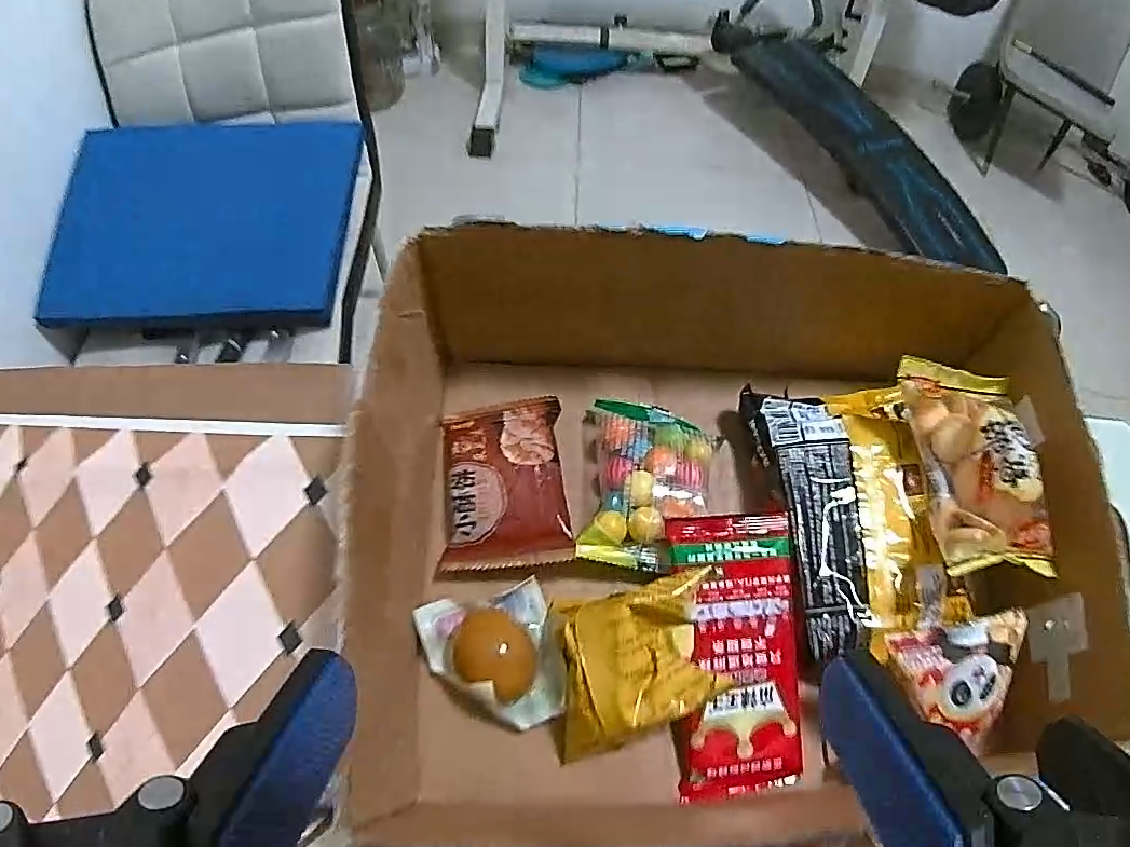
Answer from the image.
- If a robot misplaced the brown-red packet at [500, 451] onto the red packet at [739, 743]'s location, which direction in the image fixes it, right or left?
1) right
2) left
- 2) left
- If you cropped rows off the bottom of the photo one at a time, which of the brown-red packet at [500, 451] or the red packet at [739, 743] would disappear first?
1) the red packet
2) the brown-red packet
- 1) the red packet
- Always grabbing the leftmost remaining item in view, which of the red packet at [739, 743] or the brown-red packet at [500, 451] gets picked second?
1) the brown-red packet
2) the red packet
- 2) the red packet
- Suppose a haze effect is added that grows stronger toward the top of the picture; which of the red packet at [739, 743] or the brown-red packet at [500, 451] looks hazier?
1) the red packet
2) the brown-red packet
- 2) the brown-red packet
